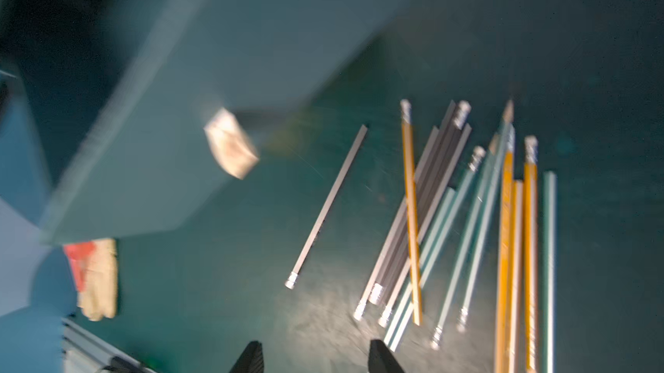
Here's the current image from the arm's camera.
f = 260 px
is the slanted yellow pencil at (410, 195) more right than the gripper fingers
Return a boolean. true
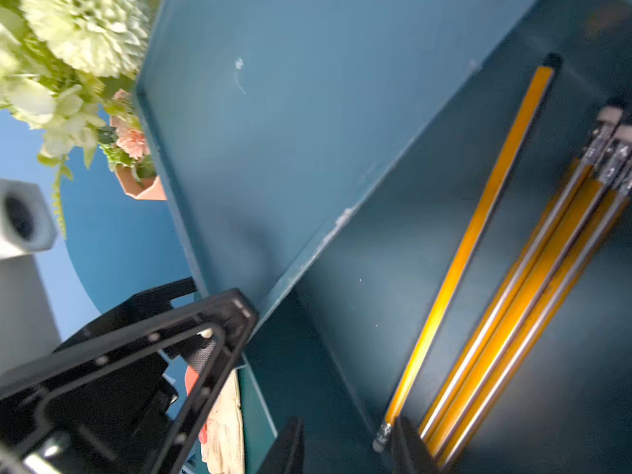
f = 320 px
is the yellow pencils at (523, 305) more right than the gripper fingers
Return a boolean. true
